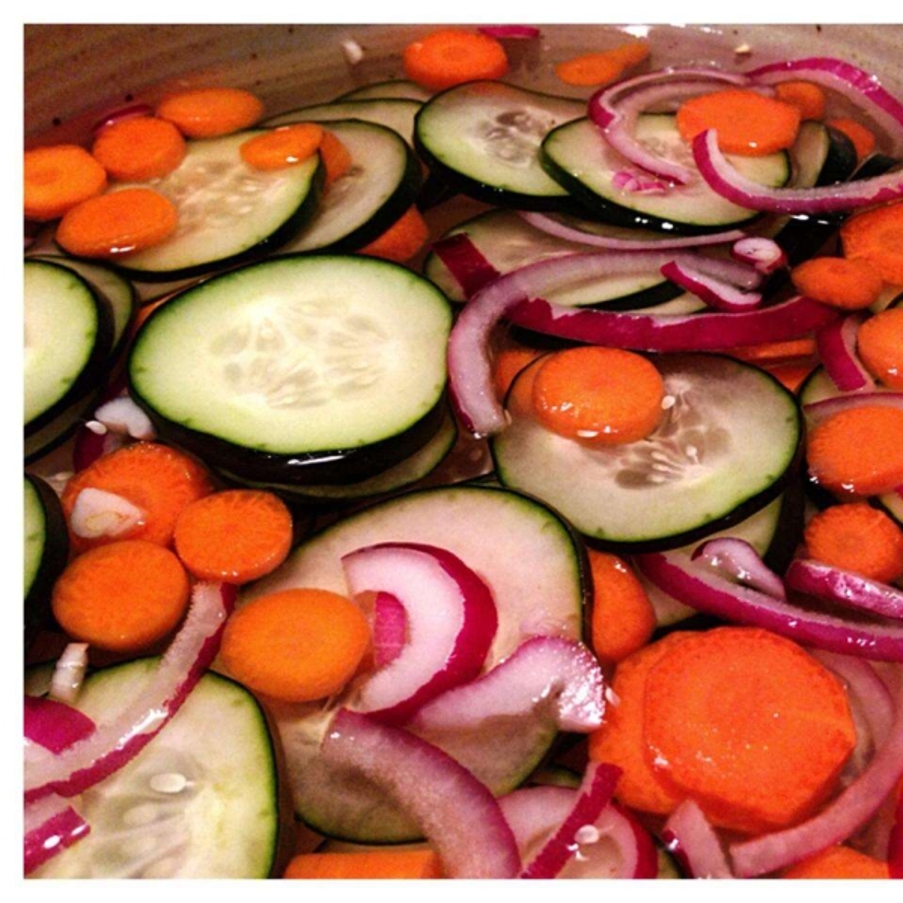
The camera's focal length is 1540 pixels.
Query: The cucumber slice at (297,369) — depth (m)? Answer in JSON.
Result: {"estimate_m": 0.254}
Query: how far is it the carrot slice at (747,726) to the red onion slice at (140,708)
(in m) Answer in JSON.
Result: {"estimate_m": 0.087}
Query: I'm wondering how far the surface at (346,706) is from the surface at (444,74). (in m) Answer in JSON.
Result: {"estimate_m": 0.153}
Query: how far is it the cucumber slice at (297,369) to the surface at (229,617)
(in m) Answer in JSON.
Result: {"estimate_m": 0.045}
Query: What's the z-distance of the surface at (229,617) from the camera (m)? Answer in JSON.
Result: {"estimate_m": 0.233}
